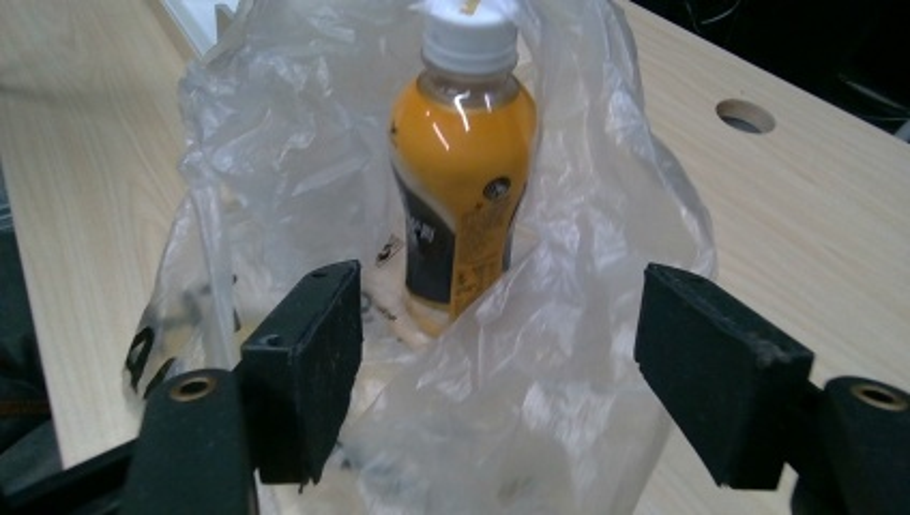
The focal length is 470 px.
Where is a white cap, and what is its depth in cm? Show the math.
Pixel: (468, 31)
Endpoints: (423, 37), (516, 37)
Size in the image = 516 - 423 = 93 px
Real size ≈ 2.9 cm
Distance = focal length · real size / size in the image = 470 · 2.9 / 93 = 14.7 cm
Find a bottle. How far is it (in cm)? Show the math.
Pixel: (462, 125)
Endpoints: (396, 172), (529, 163)
Size in the image = √((529 - 396)² + (172 - 163)²) = 133 px
Real size ≈ 4.8 cm
Distance = focal length · real size / size in the image = 470 · 4.8 / 133 = 17.0 cm
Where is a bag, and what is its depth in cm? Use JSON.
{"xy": [299, 67], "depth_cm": 21.3}
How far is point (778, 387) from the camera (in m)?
0.067
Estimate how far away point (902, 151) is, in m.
0.374
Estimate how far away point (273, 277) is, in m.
0.234
